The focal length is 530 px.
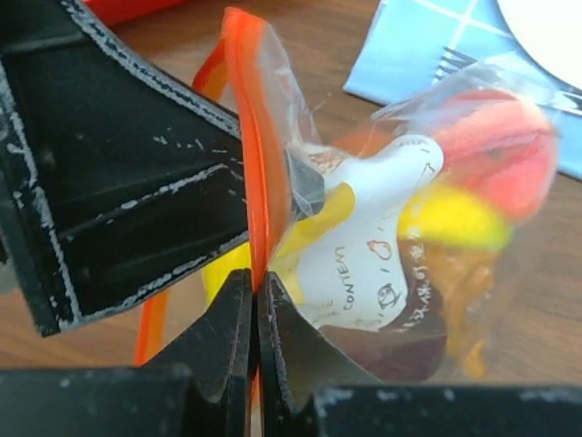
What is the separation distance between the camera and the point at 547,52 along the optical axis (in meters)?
0.352

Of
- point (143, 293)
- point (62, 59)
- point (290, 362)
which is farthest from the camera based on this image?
point (143, 293)

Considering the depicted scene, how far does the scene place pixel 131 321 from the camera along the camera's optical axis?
42.7 centimetres

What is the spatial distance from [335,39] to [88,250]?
31.7cm

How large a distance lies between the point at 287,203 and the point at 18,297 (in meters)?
0.392

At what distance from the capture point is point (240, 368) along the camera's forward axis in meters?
0.082

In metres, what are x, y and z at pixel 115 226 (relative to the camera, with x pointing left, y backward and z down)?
(0.042, -0.124, 0.002)

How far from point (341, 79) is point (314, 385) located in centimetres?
34.3

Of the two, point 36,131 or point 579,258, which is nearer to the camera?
point 36,131

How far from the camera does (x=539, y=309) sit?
36.4cm

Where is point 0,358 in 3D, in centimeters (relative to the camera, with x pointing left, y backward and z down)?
(26.1, -45.3, 12.6)

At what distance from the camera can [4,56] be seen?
0.099 metres

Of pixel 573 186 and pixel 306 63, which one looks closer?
pixel 573 186

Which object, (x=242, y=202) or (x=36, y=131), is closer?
(x=36, y=131)

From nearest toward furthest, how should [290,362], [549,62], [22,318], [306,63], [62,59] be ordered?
[290,362], [62,59], [549,62], [306,63], [22,318]

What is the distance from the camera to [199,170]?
0.132 meters

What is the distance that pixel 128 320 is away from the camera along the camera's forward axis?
42.7cm

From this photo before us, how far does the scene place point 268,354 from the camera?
88mm

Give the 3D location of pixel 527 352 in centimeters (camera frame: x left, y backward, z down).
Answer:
(-16.1, -36.6, 9.1)

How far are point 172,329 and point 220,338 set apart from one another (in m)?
0.342

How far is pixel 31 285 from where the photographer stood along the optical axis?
107 mm

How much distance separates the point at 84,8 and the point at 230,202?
0.060m

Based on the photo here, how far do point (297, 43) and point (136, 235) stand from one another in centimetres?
30.7
